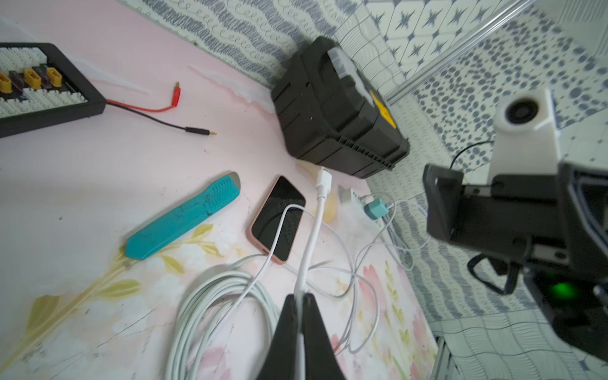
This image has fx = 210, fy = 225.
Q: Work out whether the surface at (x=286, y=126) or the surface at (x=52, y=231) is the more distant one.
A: surface at (x=286, y=126)
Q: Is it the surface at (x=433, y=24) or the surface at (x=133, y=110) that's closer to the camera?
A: surface at (x=133, y=110)
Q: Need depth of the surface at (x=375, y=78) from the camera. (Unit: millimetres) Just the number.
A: 697
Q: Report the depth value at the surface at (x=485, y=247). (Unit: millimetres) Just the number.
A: 183
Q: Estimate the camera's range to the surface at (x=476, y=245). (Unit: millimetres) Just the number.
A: 188
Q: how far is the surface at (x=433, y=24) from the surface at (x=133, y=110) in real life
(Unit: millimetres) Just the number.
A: 735
